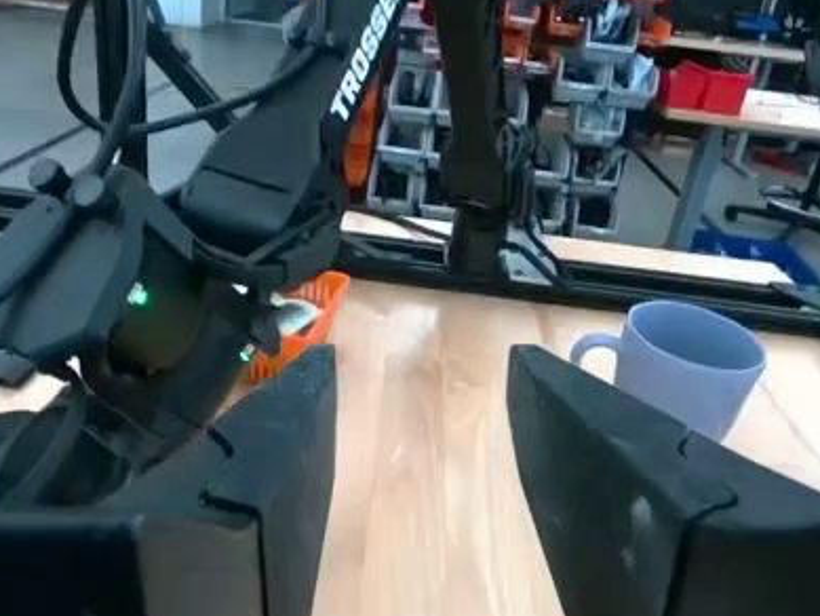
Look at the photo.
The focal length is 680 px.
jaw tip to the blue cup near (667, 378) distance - 14.8 in
